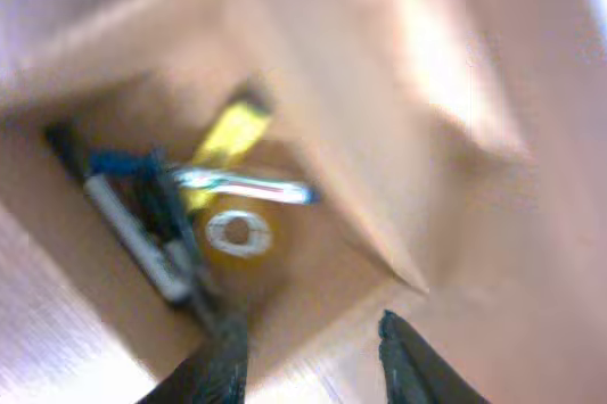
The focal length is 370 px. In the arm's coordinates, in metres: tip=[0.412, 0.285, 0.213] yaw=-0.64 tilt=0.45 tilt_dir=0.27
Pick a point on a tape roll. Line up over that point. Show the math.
Tape roll: at (236, 232)
Going straight down, the gripper lands at: (243, 220)
Error right in the picture: about -0.006 m
Error up in the picture: about -0.009 m
Picture right, in the arm's axes = (cos(yaw), sin(yaw)) = (cos(-0.64), sin(-0.64)) = (0.802, -0.597)
Picture up, in the arm's axes = (-sin(yaw), cos(yaw)) = (0.597, 0.802)
Move = error right * picture right + error up * picture up = -0.006 * (0.802, -0.597) + (-0.009) * (0.597, 0.802) = (-0.010, -0.004) m
New position = tip + move = (0.412, 0.285) + (-0.010, -0.004) = (0.402, 0.281) m
Length of the move = sqrt((-0.010)^2 + (-0.004)^2) = 0.011 m
Already lined up (within 0.02 m)? 0.011 < 0.02, so yes
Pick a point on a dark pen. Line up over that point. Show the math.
Dark pen: at (138, 227)
Going straight down, the gripper lands at: (243, 220)
Error right in the picture: about -0.074 m
Error up in the picture: about 0.001 m
Picture right, in the arm's axes = (cos(yaw), sin(yaw)) = (cos(-0.64), sin(-0.64)) = (0.802, -0.597)
Picture up, in the arm's axes = (-sin(yaw), cos(yaw)) = (0.597, 0.802)
Move = error right * picture right + error up * picture up = -0.074 * (0.802, -0.597) + 0.001 * (0.597, 0.802) = (-0.059, 0.045) m
New position = tip + move = (0.412, 0.285) + (-0.059, 0.045) = (0.353, 0.330) m
Length of the move = sqrt((-0.059)^2 + 0.045^2) = 0.074 m
Already lined up (within 0.02 m)? 0.074 >= 0.02, so no
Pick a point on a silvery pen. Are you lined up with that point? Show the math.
Silvery pen: at (240, 184)
Going straight down, the gripper lands at: (243, 220)
Error right in the picture: about -0.001 m
Error up in the picture: about 0.029 m
Picture right, in the arm's axes = (cos(yaw), sin(yaw)) = (cos(-0.64), sin(-0.64)) = (0.802, -0.597)
Picture up, in the arm's axes = (-sin(yaw), cos(yaw)) = (0.597, 0.802)
Move = error right * picture right + error up * picture up = -0.001 * (0.802, -0.597) + 0.029 * (0.597, 0.802) = (0.017, 0.024) m
New position = tip + move = (0.412, 0.285) + (0.017, 0.024) = (0.429, 0.309) m
Length of the move = sqrt(0.017^2 + 0.024^2) = 0.029 m
Lined up (within 0.02 m)? 0.029 >= 0.02, so no
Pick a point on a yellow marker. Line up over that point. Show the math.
Yellow marker: at (227, 139)
Going straight down, the gripper lands at: (243, 220)
Error right in the picture: about -0.011 m
Error up in the picture: about 0.064 m
Picture right, in the arm's axes = (cos(yaw), sin(yaw)) = (cos(-0.64), sin(-0.64)) = (0.802, -0.597)
Picture up, in the arm's axes = (-sin(yaw), cos(yaw)) = (0.597, 0.802)
Move = error right * picture right + error up * picture up = -0.011 * (0.802, -0.597) + 0.064 * (0.597, 0.802) = (0.029, 0.058) m
New position = tip + move = (0.412, 0.285) + (0.029, 0.058) = (0.441, 0.343) m
Length of the move = sqrt(0.029^2 + 0.058^2) = 0.065 m
Already lined up (within 0.02 m)? 0.065 >= 0.02, so no
